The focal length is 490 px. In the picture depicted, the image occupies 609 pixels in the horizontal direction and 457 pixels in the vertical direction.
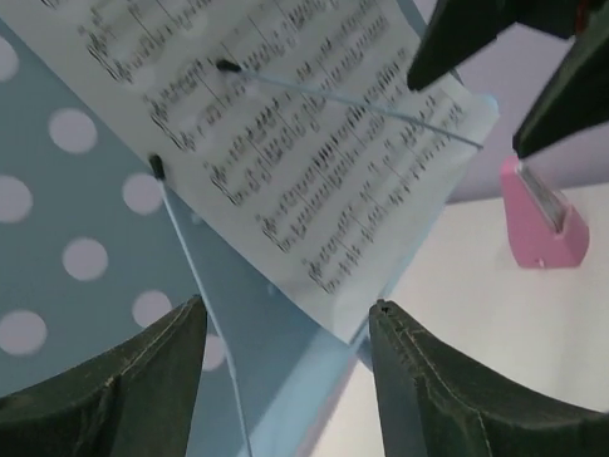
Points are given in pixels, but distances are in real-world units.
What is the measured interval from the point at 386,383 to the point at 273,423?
0.20 meters

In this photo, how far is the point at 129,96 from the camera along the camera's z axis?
0.25 meters

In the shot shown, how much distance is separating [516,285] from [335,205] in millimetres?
629

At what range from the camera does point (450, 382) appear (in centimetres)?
8.3

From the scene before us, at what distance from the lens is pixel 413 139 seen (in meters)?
0.35

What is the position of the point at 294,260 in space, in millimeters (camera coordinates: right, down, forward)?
(-6, 20, 301)

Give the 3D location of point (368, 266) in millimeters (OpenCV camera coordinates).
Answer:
(42, 25, 321)

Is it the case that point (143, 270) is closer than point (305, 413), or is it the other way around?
point (143, 270)

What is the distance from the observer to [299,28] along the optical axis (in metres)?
0.31

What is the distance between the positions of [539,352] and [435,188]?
1.655 ft

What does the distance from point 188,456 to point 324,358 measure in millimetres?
98

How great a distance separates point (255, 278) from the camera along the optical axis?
29.4 cm

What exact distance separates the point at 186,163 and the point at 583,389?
2.068 ft

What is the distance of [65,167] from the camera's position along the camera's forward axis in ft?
0.77

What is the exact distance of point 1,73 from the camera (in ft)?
0.71

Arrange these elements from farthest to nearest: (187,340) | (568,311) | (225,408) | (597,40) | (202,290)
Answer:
1. (568,311)
2. (225,408)
3. (202,290)
4. (597,40)
5. (187,340)

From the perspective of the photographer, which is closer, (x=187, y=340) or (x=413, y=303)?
(x=187, y=340)

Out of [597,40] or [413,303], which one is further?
[413,303]

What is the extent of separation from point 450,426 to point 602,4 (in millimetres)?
264

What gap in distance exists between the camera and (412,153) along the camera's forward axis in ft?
1.14

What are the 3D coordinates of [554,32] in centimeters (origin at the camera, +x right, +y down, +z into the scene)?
(13.8, -10.8, 27.2)

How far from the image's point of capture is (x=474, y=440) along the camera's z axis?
5.9cm

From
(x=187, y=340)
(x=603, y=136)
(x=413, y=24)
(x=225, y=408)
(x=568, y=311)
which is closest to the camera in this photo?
(x=187, y=340)
